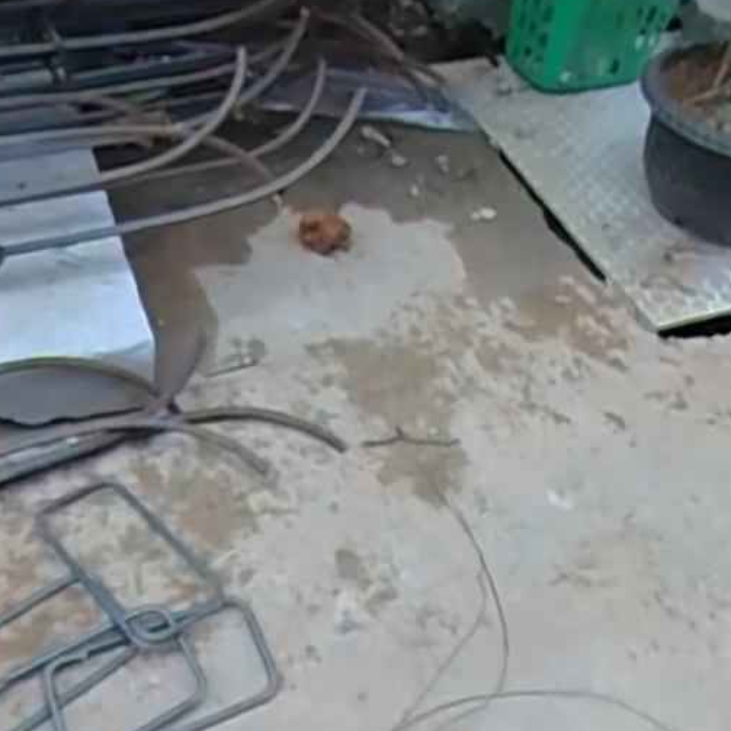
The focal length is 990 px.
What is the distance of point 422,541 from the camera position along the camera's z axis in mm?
765

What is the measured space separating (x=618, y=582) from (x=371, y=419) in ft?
0.727

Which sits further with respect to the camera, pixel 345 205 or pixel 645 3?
pixel 645 3

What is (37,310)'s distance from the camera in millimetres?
745

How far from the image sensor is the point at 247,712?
658 mm

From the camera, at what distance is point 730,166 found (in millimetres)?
942

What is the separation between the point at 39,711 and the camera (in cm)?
63.0

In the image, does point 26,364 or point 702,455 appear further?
point 702,455

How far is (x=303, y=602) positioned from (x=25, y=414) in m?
0.254

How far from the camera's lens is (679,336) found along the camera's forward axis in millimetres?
963

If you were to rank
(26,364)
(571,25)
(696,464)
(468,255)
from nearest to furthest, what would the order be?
1. (26,364)
2. (696,464)
3. (468,255)
4. (571,25)

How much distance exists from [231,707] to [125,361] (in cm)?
25.4

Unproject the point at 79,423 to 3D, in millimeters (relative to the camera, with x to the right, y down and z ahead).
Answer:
(-224, 46, 766)

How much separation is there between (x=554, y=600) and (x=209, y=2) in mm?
584

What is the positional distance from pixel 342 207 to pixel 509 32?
0.355 metres

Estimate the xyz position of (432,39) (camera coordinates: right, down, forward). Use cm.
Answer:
(8.5, -41.2, 122.9)

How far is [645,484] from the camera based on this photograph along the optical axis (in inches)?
32.85

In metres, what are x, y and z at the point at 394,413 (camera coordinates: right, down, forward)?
(0.023, 0.039, 0.845)

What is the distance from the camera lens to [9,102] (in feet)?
2.692

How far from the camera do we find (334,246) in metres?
0.961

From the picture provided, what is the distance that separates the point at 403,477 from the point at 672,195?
435 mm

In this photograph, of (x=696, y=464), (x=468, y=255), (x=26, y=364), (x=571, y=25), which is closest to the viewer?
(x=26, y=364)
